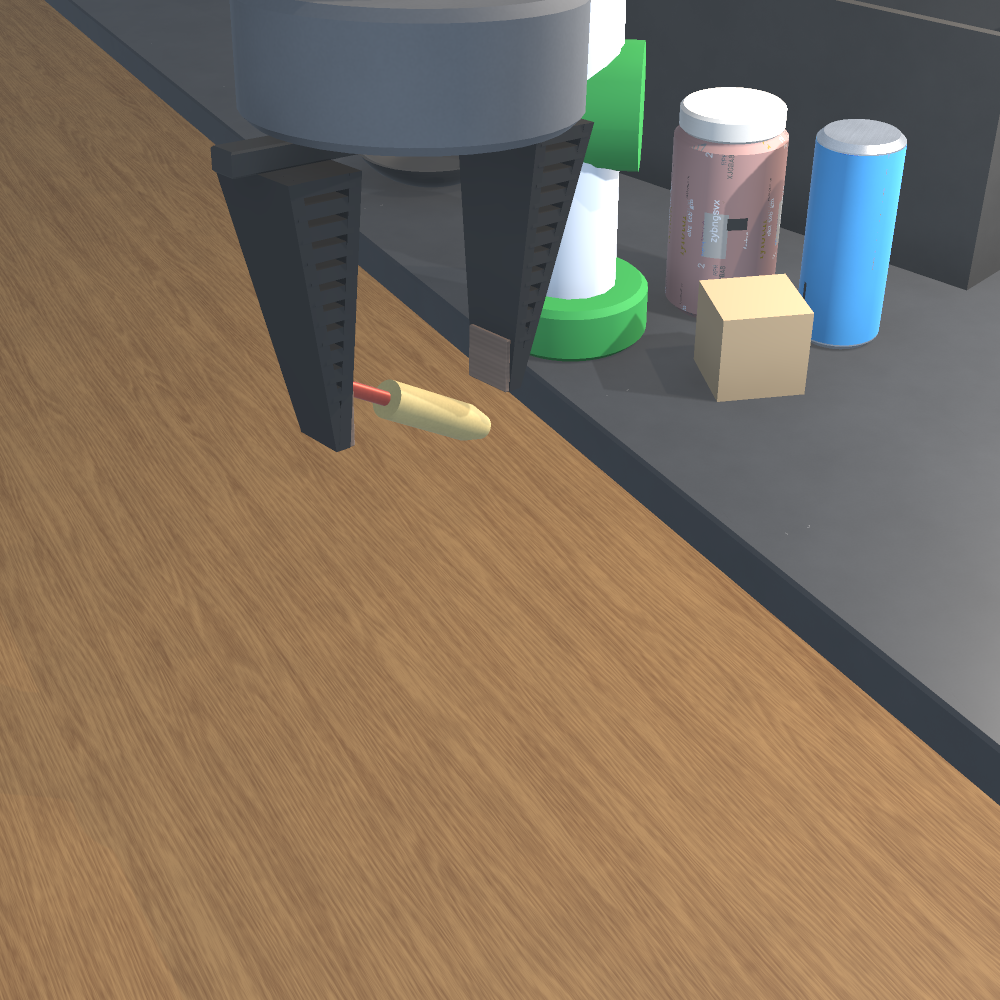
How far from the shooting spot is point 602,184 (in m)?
0.858

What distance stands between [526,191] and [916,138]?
0.667 meters

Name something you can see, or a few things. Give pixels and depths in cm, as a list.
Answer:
- can (850, 229): 85.9 cm
- cube (752, 337): 83.5 cm

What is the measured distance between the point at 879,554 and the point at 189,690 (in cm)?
101.7

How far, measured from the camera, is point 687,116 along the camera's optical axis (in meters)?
0.881

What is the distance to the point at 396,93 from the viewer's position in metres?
0.306

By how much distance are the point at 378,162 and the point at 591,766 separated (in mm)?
658

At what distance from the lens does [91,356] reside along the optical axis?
7.262ft

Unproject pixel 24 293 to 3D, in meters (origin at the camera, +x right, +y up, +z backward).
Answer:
(-0.797, 0.346, -2.400)

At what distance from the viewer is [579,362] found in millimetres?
899

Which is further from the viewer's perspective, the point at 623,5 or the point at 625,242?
the point at 625,242

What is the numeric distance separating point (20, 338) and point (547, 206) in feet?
6.713

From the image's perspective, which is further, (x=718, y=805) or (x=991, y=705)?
(x=718, y=805)

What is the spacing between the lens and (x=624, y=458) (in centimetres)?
82.0

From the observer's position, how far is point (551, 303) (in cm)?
89.0

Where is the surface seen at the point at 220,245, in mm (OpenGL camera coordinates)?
(-498, 453, -2550)

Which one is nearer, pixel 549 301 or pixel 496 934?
pixel 549 301

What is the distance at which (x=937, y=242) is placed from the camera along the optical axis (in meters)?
0.977
